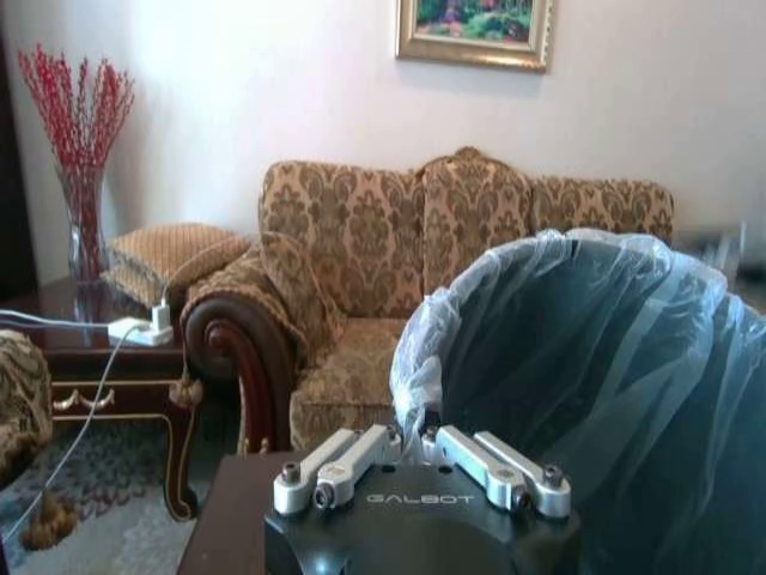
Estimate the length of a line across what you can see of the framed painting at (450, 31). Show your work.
Real size ≈ 82.2 cm
Opposite edges: (397, 29), (550, 36)
Apparent size = √((550 - 397)² + (36 - 29)²) = 153 px
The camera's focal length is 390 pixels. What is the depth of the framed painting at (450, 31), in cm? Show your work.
Depth = focal length · real size / apparent size = 390 · 82.2 / 153 = 209.5 cm
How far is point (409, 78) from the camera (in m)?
2.042
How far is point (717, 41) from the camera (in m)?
2.191
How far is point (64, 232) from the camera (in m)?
1.941
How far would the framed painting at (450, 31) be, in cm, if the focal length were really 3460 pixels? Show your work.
Depth = focal length · real size / apparent size = 3460 · 82.2 / 153 = 1858.9 cm
